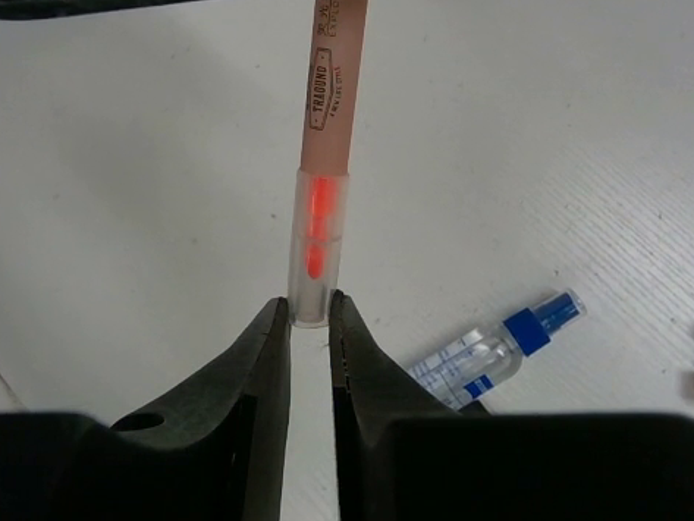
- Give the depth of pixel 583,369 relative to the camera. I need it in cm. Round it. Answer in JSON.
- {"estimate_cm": 33}
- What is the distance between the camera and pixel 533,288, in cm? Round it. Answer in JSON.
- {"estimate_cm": 33}
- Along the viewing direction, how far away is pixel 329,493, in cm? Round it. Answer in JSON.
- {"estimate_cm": 35}
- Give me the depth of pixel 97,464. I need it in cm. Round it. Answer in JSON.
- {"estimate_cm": 4}
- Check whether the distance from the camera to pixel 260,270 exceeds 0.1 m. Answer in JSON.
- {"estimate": true}
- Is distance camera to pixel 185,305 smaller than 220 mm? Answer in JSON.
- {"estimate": false}
